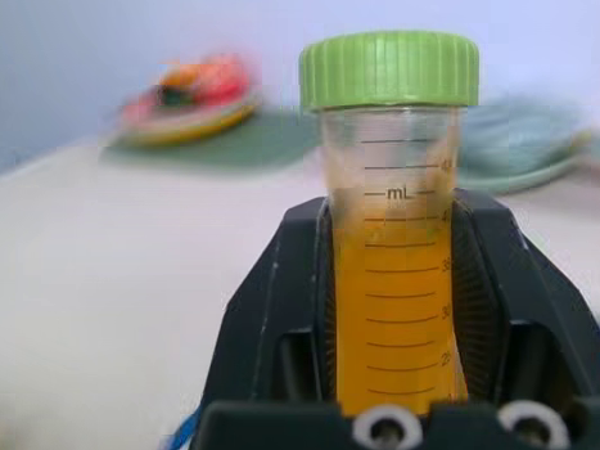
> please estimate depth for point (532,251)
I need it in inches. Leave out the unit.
3.0
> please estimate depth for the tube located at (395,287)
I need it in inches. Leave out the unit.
3.7
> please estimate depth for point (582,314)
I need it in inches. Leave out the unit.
2.5
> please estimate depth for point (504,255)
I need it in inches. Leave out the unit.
2.9
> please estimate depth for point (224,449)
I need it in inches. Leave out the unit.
2.2
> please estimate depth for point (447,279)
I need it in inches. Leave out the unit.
3.9
